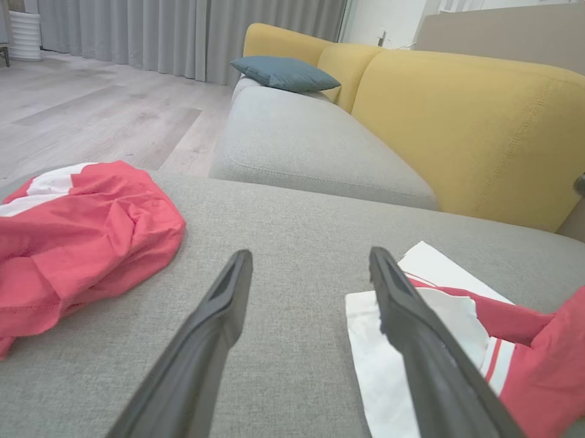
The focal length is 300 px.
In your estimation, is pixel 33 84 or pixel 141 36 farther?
pixel 141 36

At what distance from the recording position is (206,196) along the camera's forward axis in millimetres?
399

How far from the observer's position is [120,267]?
23.1cm

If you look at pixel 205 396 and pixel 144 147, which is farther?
pixel 144 147

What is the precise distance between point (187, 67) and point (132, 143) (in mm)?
2368

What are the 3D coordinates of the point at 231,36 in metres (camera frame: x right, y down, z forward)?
(-0.658, -2.003, 3.335)

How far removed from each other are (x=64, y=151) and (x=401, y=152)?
134.7cm

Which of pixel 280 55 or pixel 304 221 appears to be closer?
pixel 304 221

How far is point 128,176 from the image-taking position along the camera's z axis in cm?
34.0

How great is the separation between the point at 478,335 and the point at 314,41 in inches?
115.62

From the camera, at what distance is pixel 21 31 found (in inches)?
96.24

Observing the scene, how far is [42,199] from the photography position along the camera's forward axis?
0.864ft

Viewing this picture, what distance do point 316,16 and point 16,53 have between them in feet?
9.185

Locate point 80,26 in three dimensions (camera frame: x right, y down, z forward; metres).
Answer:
(-2.185, -1.990, 3.137)

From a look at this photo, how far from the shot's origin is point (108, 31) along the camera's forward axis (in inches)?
125.48

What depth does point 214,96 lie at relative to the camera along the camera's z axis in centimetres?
288.0

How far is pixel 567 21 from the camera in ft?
2.682

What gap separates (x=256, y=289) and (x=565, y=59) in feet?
3.714

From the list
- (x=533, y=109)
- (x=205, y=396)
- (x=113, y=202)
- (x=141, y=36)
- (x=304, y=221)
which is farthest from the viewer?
(x=141, y=36)

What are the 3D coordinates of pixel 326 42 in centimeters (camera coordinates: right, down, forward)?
(30.3, -156.7, 267.0)

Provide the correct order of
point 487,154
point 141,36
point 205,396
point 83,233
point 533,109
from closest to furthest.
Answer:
point 205,396
point 83,233
point 533,109
point 487,154
point 141,36

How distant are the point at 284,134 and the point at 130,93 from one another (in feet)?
6.830

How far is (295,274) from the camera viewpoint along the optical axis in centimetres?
28.5
